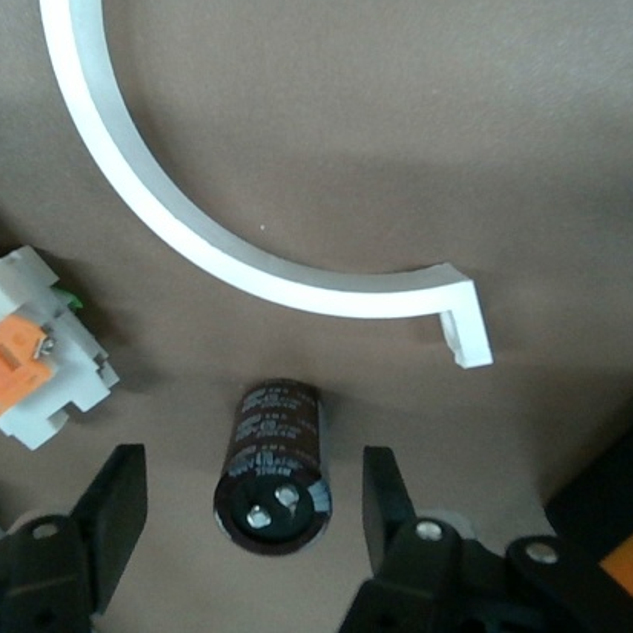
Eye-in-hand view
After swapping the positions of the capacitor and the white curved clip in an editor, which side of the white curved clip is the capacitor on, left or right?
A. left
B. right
A.
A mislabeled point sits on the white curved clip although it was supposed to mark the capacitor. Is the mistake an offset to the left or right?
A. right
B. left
B.
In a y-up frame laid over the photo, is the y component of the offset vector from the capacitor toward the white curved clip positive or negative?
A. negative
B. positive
B.
